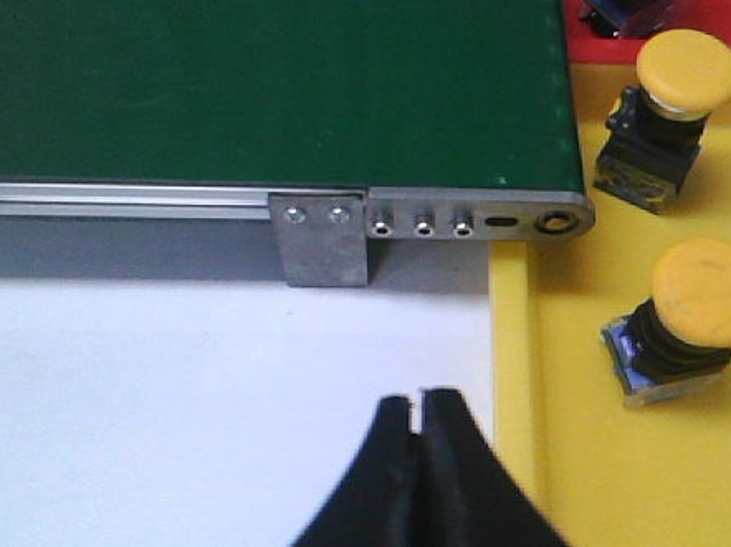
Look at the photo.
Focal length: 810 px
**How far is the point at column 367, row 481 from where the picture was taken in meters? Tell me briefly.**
Maybe 0.089 m.

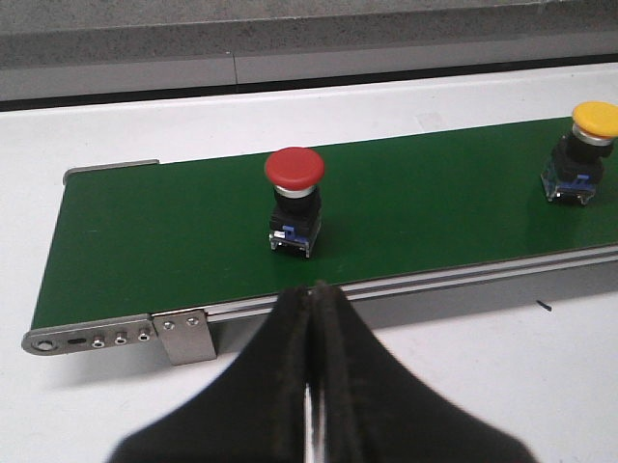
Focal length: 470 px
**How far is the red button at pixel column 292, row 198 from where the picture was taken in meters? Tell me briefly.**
Maybe 0.304 m.

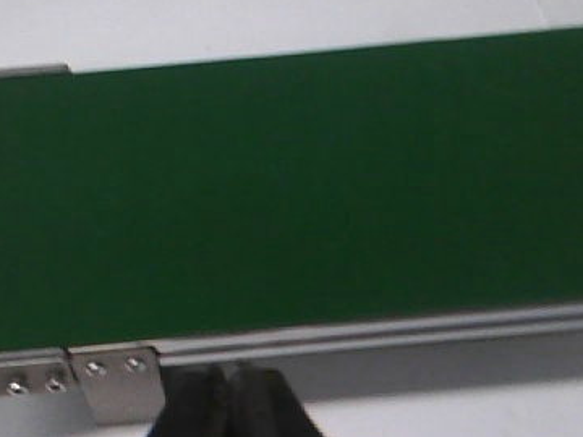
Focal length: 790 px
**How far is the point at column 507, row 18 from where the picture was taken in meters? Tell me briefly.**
Maybe 0.530 m.

